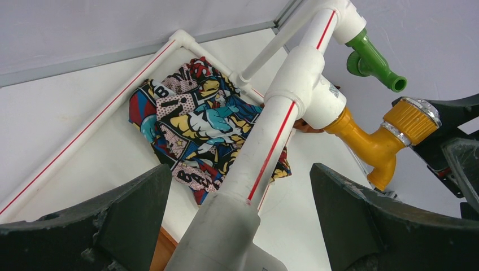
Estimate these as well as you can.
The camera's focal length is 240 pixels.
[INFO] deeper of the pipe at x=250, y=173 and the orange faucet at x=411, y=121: the orange faucet
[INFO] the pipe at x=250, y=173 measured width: 2.3 centimeters
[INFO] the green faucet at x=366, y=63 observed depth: 31.4 centimeters
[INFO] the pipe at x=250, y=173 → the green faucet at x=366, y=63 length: 26.1 centimeters
